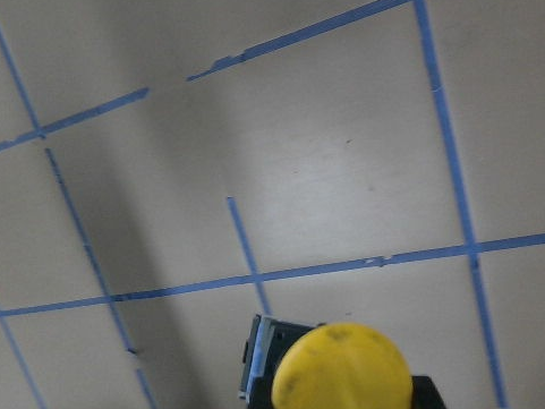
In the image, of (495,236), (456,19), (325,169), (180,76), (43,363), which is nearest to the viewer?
(456,19)

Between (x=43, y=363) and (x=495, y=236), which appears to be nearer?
(x=495, y=236)

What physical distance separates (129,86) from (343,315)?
35.2cm

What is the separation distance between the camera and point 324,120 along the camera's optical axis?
1.702ft

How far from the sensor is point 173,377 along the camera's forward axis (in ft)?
2.406

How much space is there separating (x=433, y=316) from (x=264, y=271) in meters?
0.196

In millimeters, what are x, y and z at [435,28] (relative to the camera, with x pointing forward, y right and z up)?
(449, 141, 152)

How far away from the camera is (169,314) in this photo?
2.283ft

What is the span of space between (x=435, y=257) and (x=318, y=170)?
0.148m

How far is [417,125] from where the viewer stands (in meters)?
0.482

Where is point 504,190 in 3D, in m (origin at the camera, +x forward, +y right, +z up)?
(0.467, 0.213, 0.013)

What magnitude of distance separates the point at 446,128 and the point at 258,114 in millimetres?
190

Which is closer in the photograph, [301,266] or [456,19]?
[456,19]

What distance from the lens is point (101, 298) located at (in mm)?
740

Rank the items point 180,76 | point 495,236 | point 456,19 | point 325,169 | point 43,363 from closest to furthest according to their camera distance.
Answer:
point 456,19 < point 495,236 < point 325,169 < point 180,76 < point 43,363

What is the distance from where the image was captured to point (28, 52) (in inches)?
25.55

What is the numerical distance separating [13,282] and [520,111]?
0.734 m

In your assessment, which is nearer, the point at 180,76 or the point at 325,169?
the point at 325,169

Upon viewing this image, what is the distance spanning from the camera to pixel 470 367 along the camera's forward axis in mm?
540

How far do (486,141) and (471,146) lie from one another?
0.014 m

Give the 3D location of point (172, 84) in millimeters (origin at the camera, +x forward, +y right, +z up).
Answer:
(579, -107, 130)

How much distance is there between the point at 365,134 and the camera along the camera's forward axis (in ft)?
1.659

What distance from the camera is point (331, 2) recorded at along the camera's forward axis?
0.479 m
